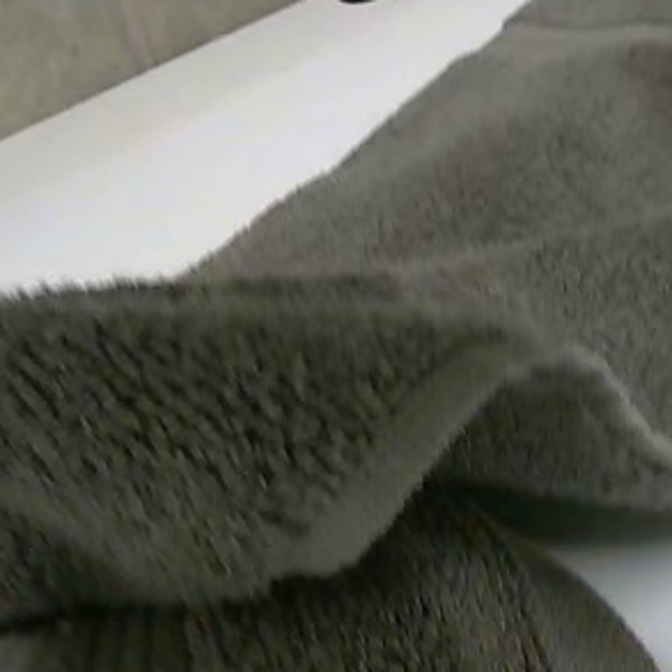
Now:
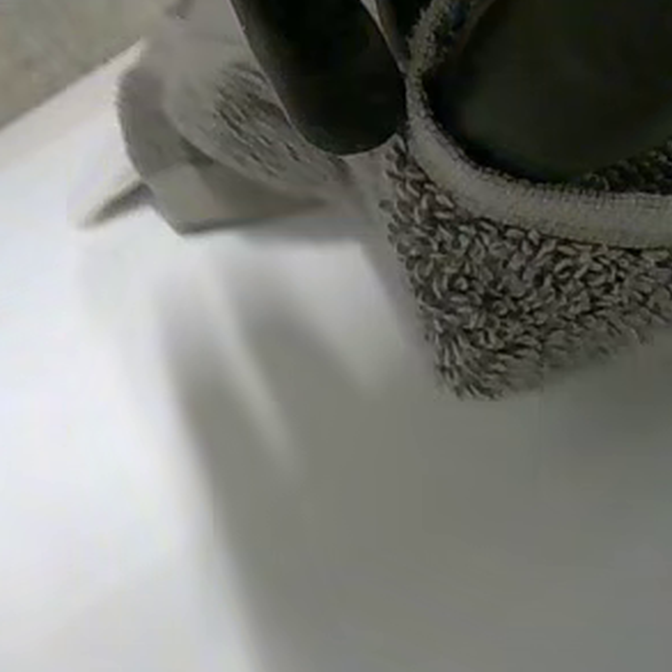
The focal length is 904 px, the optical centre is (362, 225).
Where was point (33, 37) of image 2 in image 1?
out of view
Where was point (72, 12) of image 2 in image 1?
out of view
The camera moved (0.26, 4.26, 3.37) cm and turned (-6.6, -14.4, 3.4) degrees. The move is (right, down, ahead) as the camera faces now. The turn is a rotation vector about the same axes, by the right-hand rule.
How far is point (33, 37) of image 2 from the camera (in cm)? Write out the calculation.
Match in image 1: out of view, so can't triangulate
Depth ≈ 64.6 cm
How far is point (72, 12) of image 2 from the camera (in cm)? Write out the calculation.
Match in image 1: out of view, so can't triangulate
Depth ≈ 64.8 cm
